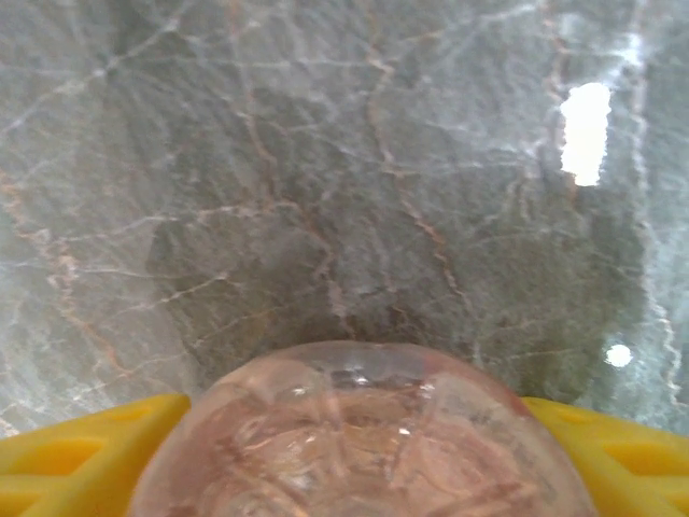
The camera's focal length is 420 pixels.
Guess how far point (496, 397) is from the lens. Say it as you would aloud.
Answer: six centimetres
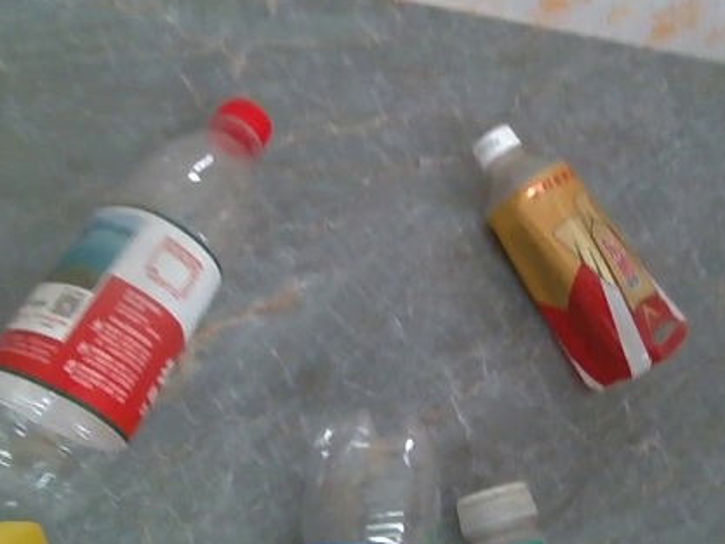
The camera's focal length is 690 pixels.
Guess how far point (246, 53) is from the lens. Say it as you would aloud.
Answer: forty-five centimetres
